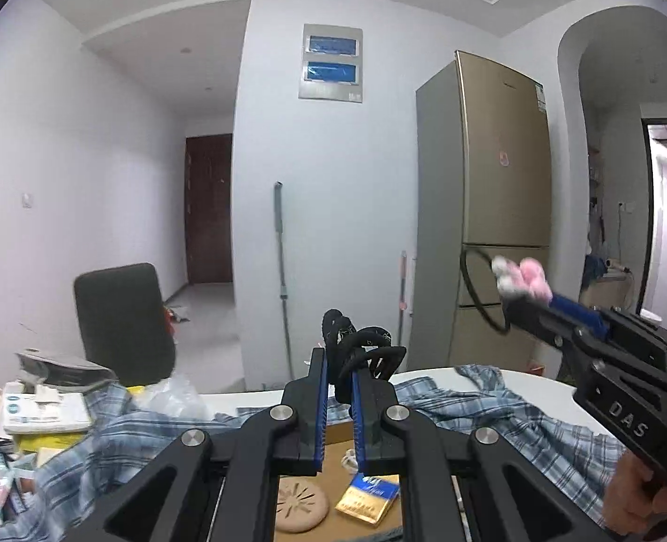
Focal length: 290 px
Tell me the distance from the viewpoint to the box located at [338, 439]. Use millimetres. 368mm
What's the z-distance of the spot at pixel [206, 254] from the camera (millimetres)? 3831mm
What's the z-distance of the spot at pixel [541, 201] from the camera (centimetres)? 100.9cm
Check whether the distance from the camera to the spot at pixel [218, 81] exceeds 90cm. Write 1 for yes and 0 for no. 1
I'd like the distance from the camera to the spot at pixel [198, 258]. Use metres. 3.827m
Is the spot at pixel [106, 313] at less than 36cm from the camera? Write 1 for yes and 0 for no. 0
